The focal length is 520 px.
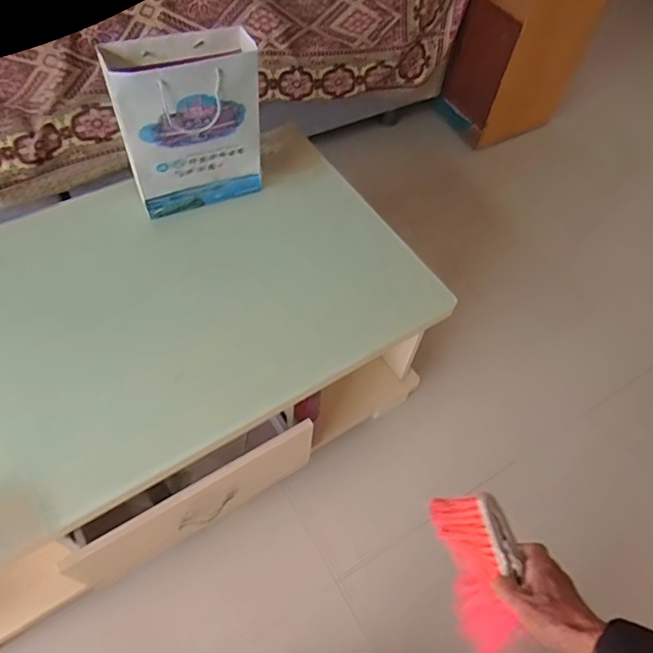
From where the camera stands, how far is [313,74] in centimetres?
165.0

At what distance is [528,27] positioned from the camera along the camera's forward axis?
1596 mm

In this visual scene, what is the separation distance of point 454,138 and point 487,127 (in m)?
0.133

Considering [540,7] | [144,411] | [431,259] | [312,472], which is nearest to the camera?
[144,411]

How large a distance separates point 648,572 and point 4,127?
1683 millimetres

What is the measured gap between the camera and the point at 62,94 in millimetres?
1283

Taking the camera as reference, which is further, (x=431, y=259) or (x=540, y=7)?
(x=431, y=259)

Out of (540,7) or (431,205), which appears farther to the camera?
(431,205)

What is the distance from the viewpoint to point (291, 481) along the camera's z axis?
1.227 m

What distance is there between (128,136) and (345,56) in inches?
37.35

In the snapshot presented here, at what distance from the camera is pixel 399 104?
1.964 metres

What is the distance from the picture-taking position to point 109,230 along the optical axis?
1.097m

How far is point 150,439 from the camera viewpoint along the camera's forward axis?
1.106 meters

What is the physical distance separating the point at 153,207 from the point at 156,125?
20.0cm

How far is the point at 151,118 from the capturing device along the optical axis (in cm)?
90.8

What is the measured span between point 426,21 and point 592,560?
1.550 m

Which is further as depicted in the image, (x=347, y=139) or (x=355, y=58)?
(x=347, y=139)

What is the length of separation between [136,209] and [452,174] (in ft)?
4.669

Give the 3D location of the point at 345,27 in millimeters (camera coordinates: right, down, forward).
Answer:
(57, -898, 1578)

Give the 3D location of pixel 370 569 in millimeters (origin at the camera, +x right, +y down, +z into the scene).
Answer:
(96, 534, 1154)

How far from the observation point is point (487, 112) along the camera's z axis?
190.3 centimetres

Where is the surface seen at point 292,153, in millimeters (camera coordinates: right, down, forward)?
(-82, -418, 1270)

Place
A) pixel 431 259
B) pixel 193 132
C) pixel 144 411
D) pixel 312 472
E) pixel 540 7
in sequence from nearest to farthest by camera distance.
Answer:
pixel 193 132 < pixel 144 411 < pixel 312 472 < pixel 540 7 < pixel 431 259
